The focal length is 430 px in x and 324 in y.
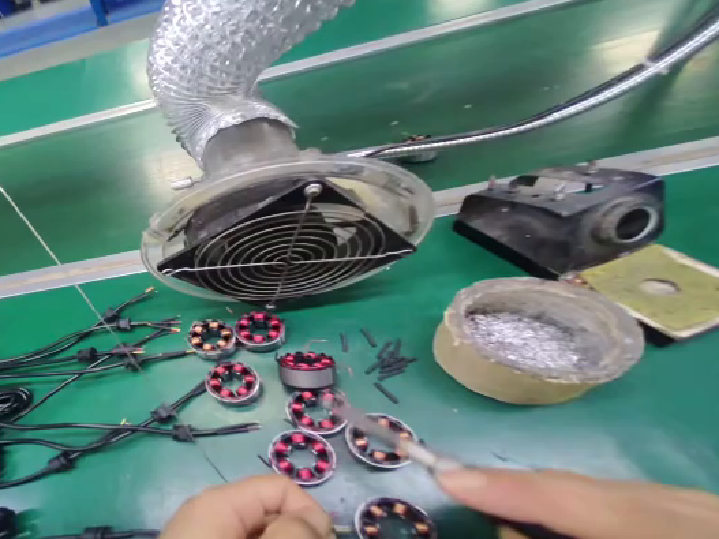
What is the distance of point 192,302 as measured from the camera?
34.7 centimetres

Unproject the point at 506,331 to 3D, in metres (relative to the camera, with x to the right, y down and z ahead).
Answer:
(0.085, 0.054, 0.350)

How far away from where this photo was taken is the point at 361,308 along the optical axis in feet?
1.187

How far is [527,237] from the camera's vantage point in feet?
1.394

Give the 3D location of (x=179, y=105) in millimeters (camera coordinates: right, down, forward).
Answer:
(-131, -172, 317)

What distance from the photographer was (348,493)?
0.869 ft

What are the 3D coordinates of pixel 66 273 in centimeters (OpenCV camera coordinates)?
(-28.0, 0.4, 36.9)

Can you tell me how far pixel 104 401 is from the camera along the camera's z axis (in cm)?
27.7

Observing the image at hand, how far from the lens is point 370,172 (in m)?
0.242

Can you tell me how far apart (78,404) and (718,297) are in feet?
1.386

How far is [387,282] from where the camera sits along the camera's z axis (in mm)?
382

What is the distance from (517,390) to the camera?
0.986 ft

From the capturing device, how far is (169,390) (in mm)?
289
